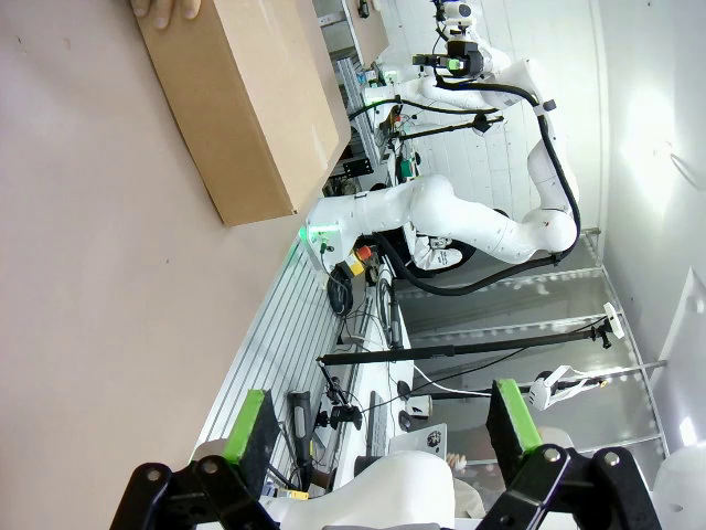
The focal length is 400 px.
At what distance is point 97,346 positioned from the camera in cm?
34.4

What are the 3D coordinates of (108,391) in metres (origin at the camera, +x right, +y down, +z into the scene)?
(-0.238, 0.119, 0.345)

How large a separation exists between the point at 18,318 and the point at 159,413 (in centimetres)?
21.5

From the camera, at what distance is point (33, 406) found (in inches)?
9.71

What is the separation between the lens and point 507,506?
7.5 centimetres

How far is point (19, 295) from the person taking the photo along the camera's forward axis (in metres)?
0.25

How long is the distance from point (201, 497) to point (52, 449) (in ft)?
0.91

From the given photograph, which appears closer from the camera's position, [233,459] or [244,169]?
[233,459]

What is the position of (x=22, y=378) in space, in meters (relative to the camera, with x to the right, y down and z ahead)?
(-0.261, 0.085, 0.242)

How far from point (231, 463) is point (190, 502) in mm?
17

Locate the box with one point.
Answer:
[248, 99]

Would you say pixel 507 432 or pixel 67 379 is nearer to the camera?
pixel 507 432

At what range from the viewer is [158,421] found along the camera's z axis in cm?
41.1

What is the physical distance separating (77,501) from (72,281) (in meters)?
0.21

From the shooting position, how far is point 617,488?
7.0 cm

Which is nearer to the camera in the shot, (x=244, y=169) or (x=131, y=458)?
(x=131, y=458)

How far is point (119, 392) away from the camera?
1.189 ft

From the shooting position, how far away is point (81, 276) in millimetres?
331
